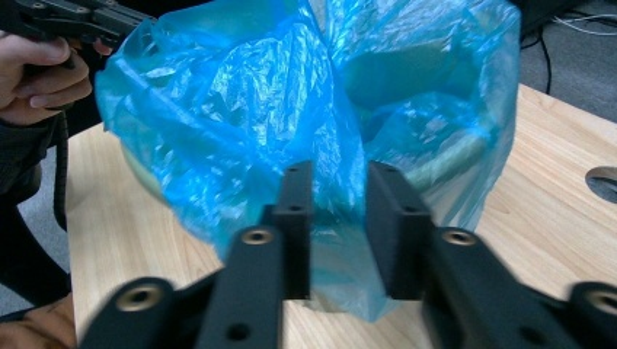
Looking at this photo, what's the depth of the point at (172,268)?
about 33.4 cm

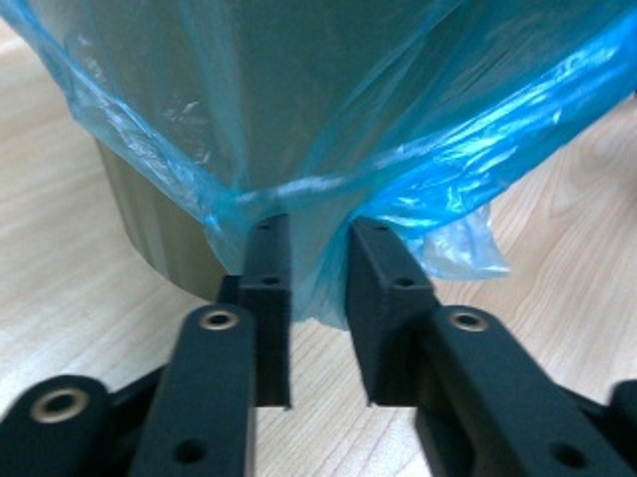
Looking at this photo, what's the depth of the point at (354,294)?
about 9.6 cm

